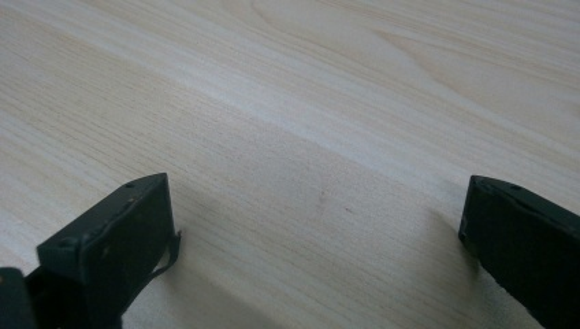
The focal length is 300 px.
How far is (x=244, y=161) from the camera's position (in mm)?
112

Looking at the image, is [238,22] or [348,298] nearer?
[348,298]

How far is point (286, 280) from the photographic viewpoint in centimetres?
9.4

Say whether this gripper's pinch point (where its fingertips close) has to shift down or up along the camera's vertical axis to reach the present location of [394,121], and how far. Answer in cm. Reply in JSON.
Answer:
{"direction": "up", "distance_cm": 2.4}

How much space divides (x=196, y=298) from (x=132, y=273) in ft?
0.10

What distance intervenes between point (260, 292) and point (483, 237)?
6.5 cm

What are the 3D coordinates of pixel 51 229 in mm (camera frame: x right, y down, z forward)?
(-82, 22, 101)

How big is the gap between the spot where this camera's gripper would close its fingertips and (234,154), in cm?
3.1

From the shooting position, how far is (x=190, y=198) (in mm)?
106

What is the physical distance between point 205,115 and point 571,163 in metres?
0.14

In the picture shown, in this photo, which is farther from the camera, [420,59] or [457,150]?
[420,59]

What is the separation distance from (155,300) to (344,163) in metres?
0.08

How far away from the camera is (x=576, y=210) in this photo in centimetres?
10.4

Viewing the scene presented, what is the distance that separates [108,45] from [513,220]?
0.549ft

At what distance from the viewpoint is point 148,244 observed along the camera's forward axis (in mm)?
72

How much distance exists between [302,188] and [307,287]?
3.3 cm

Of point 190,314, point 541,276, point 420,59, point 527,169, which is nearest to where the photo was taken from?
point 541,276

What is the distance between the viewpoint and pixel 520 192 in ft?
0.23

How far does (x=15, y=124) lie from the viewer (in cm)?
11.9

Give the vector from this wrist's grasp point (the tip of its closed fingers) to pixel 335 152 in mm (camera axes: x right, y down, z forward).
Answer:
(9, -11, 1)

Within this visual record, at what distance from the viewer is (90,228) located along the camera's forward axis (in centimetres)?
5.7

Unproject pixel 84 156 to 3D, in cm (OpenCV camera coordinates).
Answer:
(-7.9, -0.3, 11.3)

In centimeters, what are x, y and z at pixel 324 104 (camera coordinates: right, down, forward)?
(1.5, -2.5, 12.3)

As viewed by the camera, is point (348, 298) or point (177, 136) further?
point (177, 136)

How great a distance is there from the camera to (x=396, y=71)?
0.430ft

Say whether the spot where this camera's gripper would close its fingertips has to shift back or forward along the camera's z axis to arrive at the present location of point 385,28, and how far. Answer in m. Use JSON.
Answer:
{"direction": "forward", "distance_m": 0.031}

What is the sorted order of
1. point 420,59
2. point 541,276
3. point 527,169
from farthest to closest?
point 420,59, point 527,169, point 541,276
